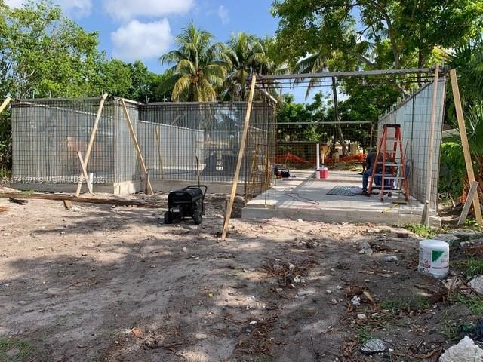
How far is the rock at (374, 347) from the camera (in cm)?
303.5
